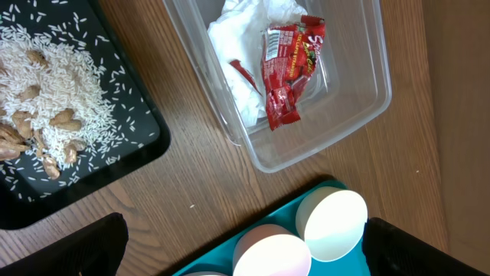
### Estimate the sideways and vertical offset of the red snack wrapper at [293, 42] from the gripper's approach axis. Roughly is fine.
right 52 millimeters, then up 47 millimeters

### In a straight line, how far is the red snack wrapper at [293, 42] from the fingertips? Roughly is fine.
231 millimeters

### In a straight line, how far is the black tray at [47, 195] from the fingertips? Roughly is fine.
287 millimeters

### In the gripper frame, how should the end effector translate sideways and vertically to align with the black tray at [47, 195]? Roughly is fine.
left 222 millimeters, then down 106 millimeters

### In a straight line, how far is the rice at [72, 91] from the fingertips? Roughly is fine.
254 millimeters

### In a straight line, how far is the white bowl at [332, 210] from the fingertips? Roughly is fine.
312 millimeters

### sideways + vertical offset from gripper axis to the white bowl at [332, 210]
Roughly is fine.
right 129 millimeters, then down 186 millimeters

